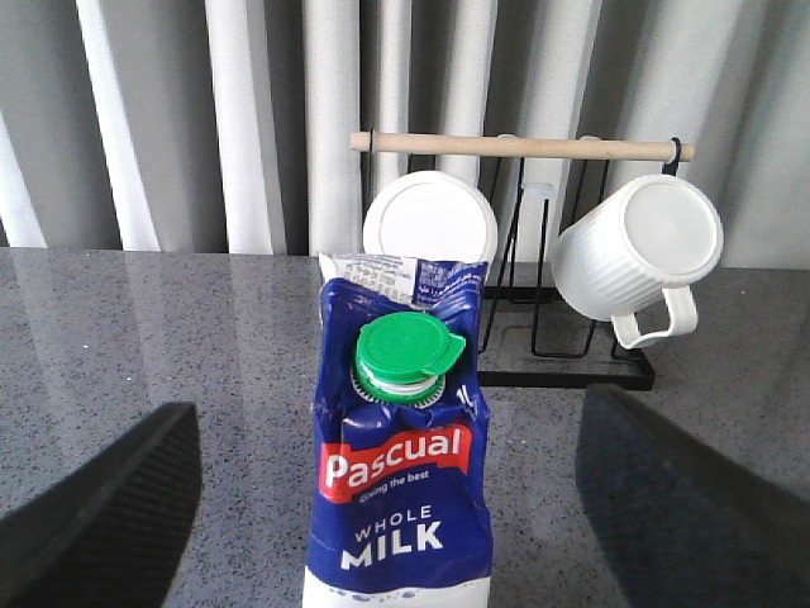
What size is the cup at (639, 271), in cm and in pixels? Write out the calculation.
True size ~ 11.2 cm
Edges: (584, 315), (716, 212)
Size in pixels = sqrt((716 - 584)**2 + (315 - 212)**2) = 167 px
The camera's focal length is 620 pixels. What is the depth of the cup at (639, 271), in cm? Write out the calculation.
Distance from the camera = focal length * true size / size in pixels = 620 * 11.2 / 167 = 41.6 cm
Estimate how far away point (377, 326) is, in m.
0.204
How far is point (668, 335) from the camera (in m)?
0.393
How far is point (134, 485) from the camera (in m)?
0.080
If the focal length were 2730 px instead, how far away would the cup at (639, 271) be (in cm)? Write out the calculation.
Distance from the camera = focal length * true size / size in pixels = 2730 * 11.2 / 167 = 183.1 cm
